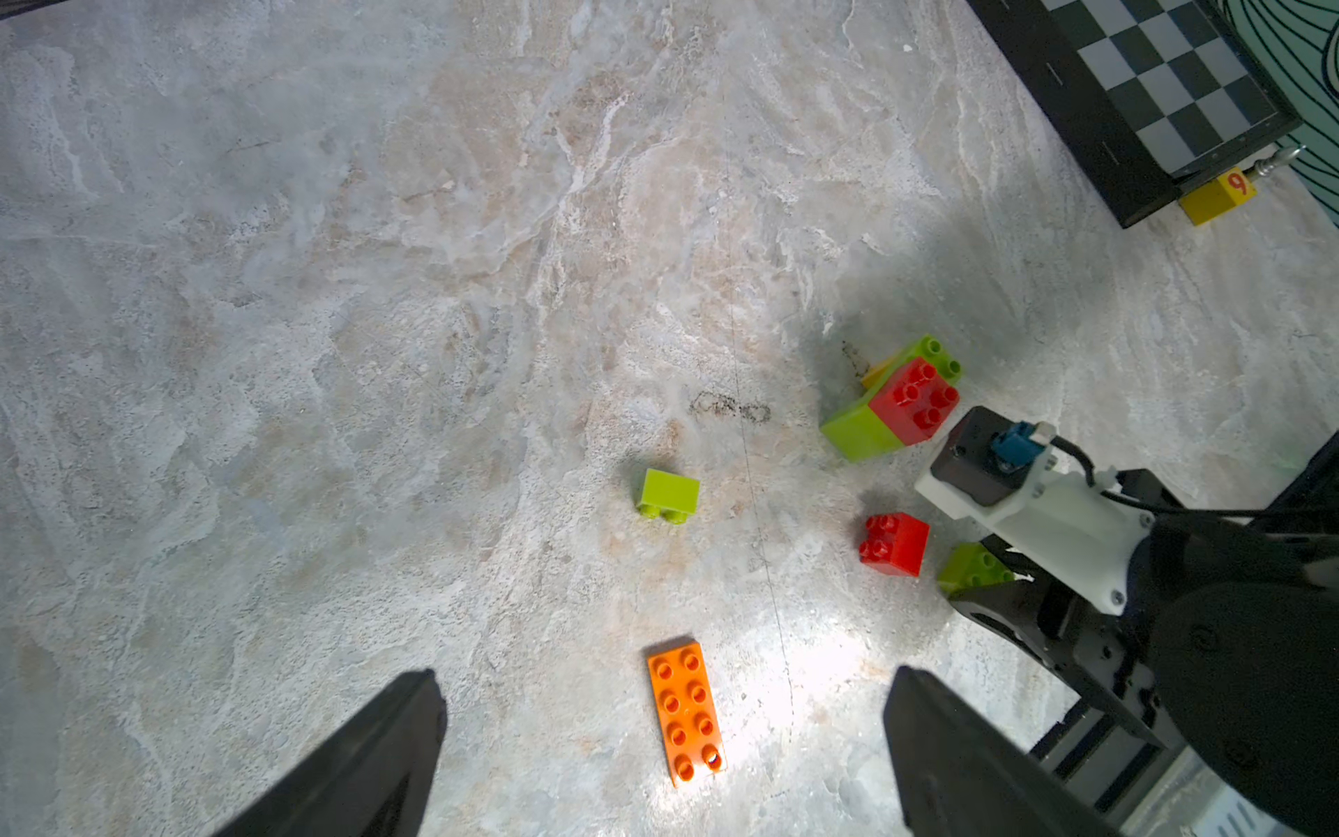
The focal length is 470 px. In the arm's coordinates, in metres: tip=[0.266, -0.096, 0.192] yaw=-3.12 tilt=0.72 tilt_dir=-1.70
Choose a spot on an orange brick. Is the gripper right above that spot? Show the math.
Orange brick: pixel (694, 754)
Going straight down, the gripper lands at: (617, 599)
Gap right in the image ~ 0.044 m
Gap up in the image ~ -0.077 m
Image right, in the arm's axes = (cos(yaw), sin(yaw)) = (cos(-3.12), sin(-3.12)) = (-1.000, -0.022)
Image up, in the arm's axes = (-sin(yaw), cos(yaw)) = (0.022, -1.000)
Move = gap right * image right + gap up * image up = 0.044 * (-1.000, -0.022) + (-0.077) * (0.022, -1.000) = (-0.046, 0.076) m
Target = tip + move = (0.266, -0.096) + (-0.046, 0.076) = (0.220, -0.020) m
Length of the move = sqrt((-0.046)**2 + 0.076**2) = 0.089 m
Lined up (within 0.02 m)? 0.089 >= 0.02, so no
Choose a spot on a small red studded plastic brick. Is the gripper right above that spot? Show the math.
Small red studded plastic brick: pixel (895, 545)
Going straight down, the gripper lands at: (617, 599)
Gap right in the image ~ 0.165 m
Gap up in the image ~ 0.028 m
Image right, in the arm's axes = (cos(yaw), sin(yaw)) = (cos(-3.12), sin(-3.12)) = (-1.000, -0.022)
Image up, in the arm's axes = (-sin(yaw), cos(yaw)) = (0.022, -1.000)
Move = gap right * image right + gap up * image up = 0.165 * (-1.000, -0.022) + 0.028 * (0.022, -1.000) = (-0.164, -0.032) m
Target = tip + move = (0.266, -0.096) + (-0.164, -0.032) = (0.102, -0.128) m
Length of the move = sqrt((-0.164)**2 + (-0.032)**2) = 0.167 m
Lined up (within 0.02 m)? 0.167 >= 0.02, so no
